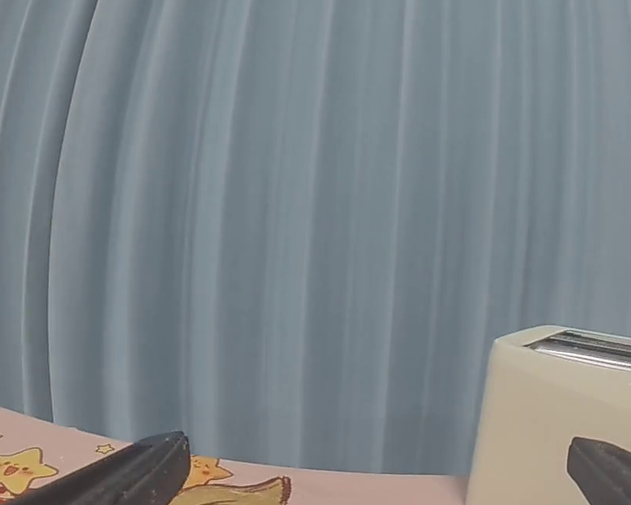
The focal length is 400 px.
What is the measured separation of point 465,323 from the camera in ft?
2.717

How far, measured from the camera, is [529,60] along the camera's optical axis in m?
0.788

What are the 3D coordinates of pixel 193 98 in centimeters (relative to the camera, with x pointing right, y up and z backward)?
(-29.9, 36.4, -92.9)

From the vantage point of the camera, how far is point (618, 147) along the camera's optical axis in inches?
29.95

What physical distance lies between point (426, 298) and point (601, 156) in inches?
20.85

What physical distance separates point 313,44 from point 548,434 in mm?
878

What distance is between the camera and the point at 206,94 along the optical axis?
912mm

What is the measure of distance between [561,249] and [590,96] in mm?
374

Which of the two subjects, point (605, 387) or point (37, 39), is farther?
point (37, 39)

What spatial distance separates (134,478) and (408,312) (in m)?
0.811

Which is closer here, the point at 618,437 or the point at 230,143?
the point at 618,437

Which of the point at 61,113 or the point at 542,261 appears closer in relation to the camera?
the point at 542,261

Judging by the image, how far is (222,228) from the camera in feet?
2.917

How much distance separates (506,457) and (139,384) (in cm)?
87.8

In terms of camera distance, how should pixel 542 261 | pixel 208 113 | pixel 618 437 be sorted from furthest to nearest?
pixel 208 113 → pixel 542 261 → pixel 618 437

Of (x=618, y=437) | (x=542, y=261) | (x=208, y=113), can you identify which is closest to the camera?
(x=618, y=437)

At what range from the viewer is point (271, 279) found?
886mm

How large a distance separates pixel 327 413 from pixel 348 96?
707 mm

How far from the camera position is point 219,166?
89.1 centimetres

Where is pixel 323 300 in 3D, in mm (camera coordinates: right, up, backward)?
(15, -104, -870)

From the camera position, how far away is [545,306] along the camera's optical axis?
2.654 feet

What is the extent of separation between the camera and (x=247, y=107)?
2.901ft

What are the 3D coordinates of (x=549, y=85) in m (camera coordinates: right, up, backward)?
(0.527, 0.389, -0.785)
